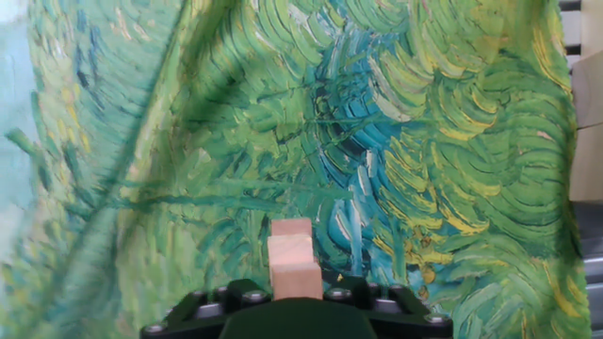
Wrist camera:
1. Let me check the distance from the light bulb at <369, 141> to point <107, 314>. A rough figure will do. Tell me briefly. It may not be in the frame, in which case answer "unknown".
unknown
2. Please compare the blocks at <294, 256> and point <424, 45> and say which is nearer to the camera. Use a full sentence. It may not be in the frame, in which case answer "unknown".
Comparing the blocks at <294, 256> with point <424, 45>, the nearer to the camera is the blocks at <294, 256>.
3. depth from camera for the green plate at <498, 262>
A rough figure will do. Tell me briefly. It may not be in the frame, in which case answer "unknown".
unknown
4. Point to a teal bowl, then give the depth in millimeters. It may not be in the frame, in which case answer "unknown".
unknown
